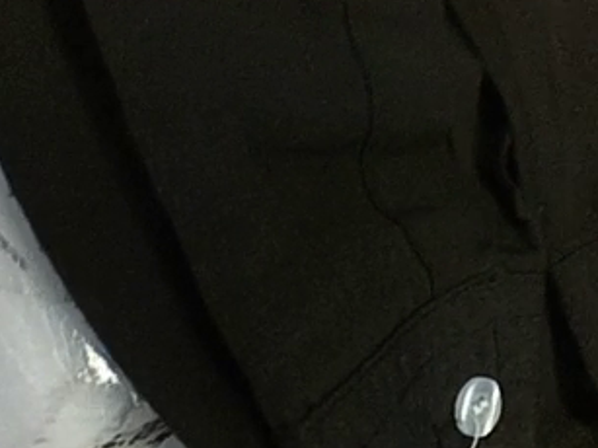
> Depth reading at point 548,43?
Around 15.8 cm.
> How much farther away does point 511,230 sit than point 193,314?
By about 3.3 cm.
> Estimate, in the real 3D scene, the distance from point 36,265 to point 82,326.
roughly 1.4 cm
> Point 36,265 is how far from the camera?
I'd estimate 11.5 cm.
